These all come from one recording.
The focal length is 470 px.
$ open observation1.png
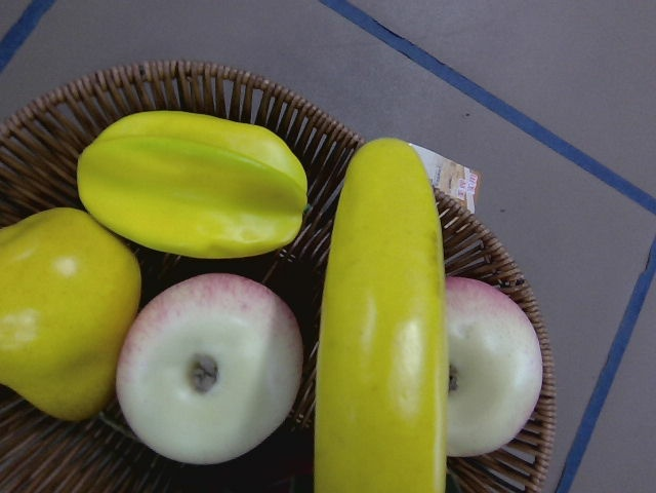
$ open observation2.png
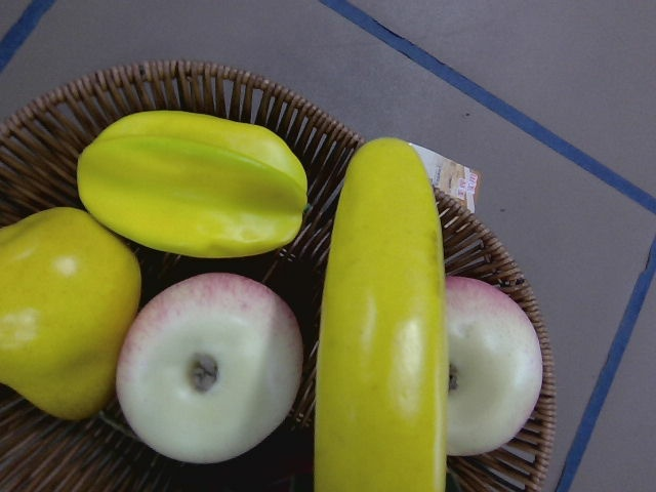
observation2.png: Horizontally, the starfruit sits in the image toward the left.
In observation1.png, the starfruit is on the left.
